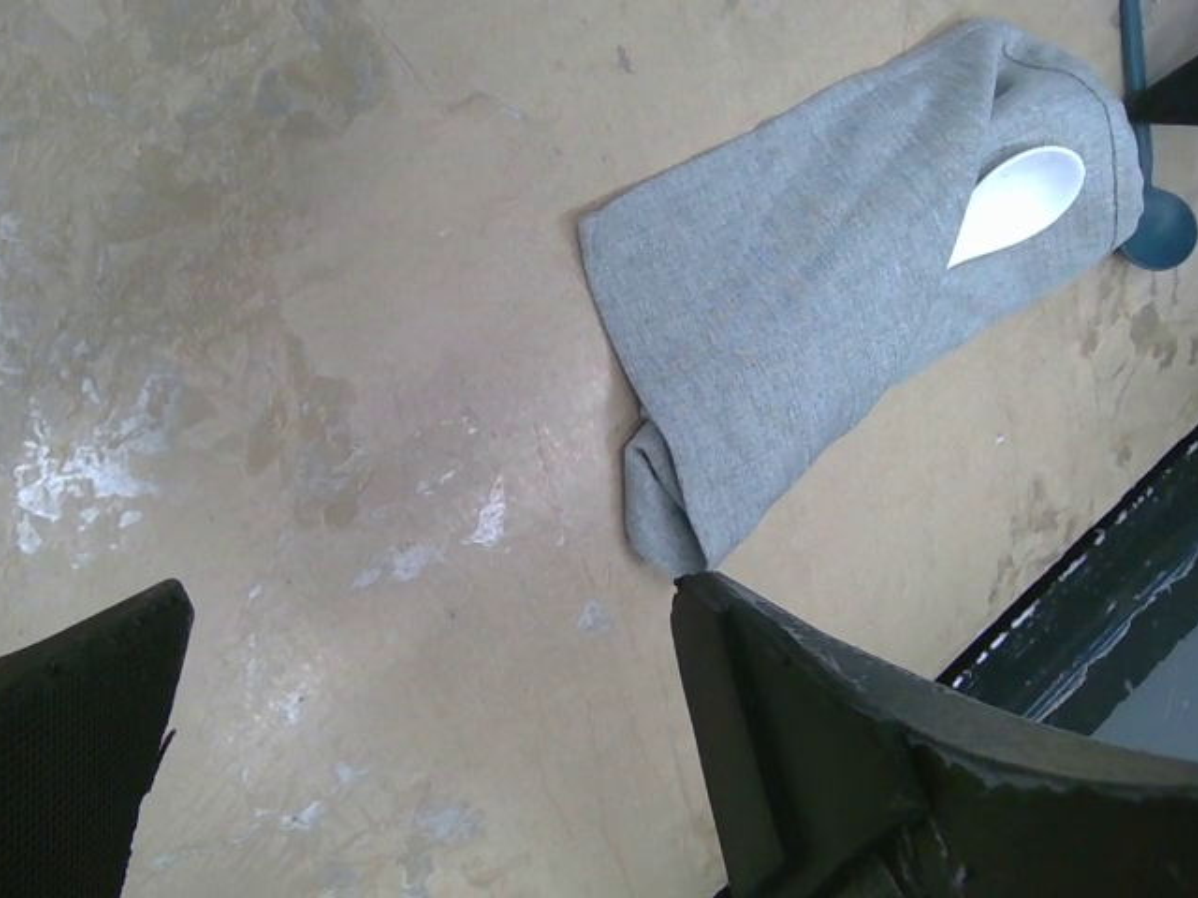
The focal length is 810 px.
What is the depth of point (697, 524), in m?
0.33
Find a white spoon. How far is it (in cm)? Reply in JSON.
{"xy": [1026, 191], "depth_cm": 35.4}
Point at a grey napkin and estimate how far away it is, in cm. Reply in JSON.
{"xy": [779, 290], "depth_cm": 33.8}
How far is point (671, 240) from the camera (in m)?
0.34
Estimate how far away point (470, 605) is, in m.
0.34
